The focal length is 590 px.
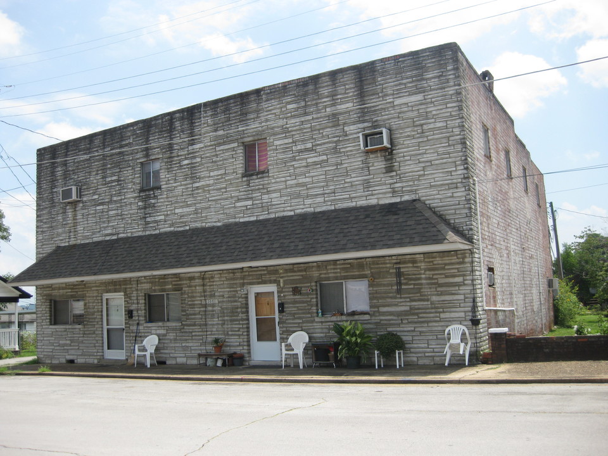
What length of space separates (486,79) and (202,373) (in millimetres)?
11654

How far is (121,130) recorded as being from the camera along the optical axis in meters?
19.8

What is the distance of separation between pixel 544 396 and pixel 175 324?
445 inches

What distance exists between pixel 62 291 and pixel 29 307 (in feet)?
156

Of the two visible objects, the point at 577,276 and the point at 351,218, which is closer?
the point at 351,218

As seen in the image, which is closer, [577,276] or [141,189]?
[141,189]

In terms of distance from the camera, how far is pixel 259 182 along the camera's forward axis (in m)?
16.8

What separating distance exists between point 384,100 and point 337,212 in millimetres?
3102

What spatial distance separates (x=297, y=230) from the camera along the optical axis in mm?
15250

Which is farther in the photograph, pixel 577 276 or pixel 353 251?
pixel 577 276

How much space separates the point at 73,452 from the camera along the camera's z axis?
22.3 feet

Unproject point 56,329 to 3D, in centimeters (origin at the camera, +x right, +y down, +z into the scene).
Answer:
(-855, 350, 2023)

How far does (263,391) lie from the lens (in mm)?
11664

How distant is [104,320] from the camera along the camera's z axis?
19172 mm

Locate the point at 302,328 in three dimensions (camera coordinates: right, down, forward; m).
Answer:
(-0.04, 2.61, 15.27)

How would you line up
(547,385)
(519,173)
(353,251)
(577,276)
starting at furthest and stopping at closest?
(577,276)
(519,173)
(353,251)
(547,385)

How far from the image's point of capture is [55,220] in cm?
2133

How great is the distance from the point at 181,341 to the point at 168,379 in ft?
9.09

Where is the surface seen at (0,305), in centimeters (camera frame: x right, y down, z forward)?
(-1781, 456, 3450)

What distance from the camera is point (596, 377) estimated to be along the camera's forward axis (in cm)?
1034

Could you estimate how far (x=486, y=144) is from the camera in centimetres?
1638

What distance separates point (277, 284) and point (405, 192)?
13.9 ft

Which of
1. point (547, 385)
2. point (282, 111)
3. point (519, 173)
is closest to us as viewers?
point (547, 385)
